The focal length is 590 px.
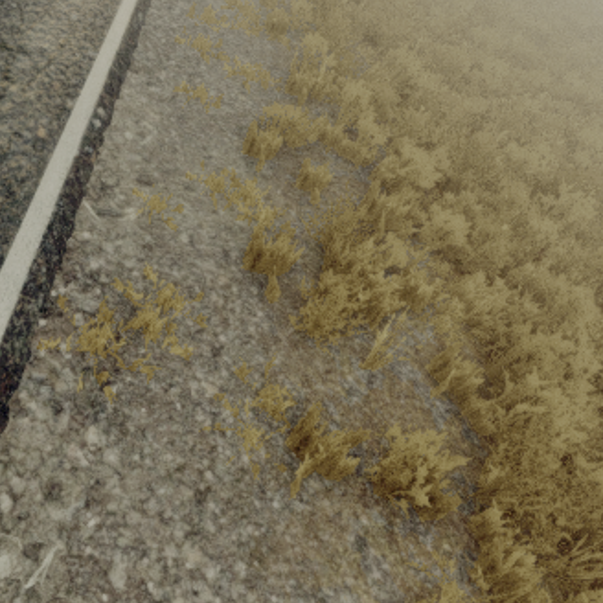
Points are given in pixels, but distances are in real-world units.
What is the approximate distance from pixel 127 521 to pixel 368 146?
4921 millimetres

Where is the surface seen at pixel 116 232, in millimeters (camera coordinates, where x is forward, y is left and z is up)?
(4427, 1452, 540)

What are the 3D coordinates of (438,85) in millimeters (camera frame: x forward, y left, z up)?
(9112, -2076, 3364)

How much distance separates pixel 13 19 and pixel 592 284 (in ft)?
22.2

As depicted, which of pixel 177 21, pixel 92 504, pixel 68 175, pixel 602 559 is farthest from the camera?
pixel 177 21

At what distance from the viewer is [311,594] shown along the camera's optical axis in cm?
354

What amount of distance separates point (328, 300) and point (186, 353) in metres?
1.12

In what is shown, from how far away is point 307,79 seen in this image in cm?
713

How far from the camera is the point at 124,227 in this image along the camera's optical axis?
14.8ft

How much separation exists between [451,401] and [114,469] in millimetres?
2730

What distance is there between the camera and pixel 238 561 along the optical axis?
11.3ft

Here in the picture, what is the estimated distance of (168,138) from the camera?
18.1 ft

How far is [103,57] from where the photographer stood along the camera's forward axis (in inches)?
222

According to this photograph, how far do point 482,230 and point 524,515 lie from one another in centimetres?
301

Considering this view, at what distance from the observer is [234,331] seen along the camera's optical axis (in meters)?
4.39

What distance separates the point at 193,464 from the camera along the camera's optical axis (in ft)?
11.9

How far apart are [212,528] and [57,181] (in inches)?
105

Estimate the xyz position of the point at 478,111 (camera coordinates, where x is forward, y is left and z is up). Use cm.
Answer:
(923, -266, 296)

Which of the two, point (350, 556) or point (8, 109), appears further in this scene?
point (8, 109)

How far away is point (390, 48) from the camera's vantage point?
9042 mm

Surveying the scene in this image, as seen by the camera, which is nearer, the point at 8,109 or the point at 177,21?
the point at 8,109

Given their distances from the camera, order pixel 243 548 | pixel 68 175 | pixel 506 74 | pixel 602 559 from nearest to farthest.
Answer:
pixel 243 548
pixel 68 175
pixel 602 559
pixel 506 74

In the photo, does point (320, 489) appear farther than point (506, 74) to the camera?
No
